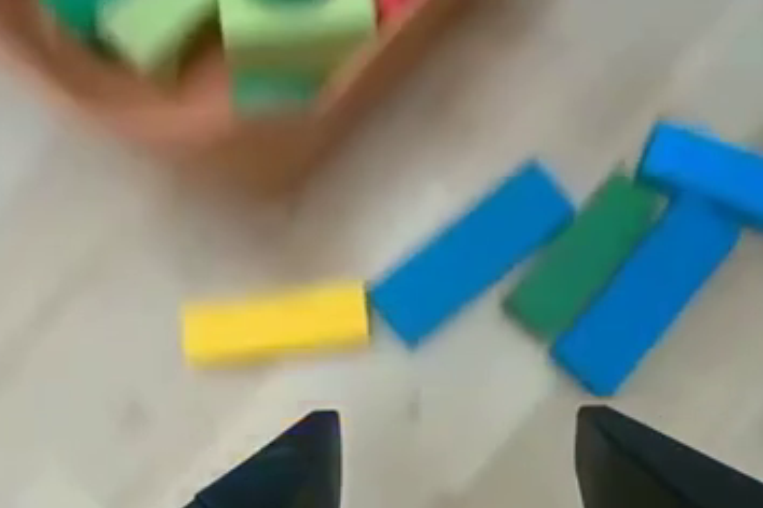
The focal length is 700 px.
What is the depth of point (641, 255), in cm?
29.0
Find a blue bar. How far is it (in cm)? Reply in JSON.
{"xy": [473, 252], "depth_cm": 29.0}
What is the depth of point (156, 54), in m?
0.283
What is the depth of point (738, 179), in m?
0.295
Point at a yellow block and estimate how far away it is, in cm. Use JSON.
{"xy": [274, 323], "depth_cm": 28.6}
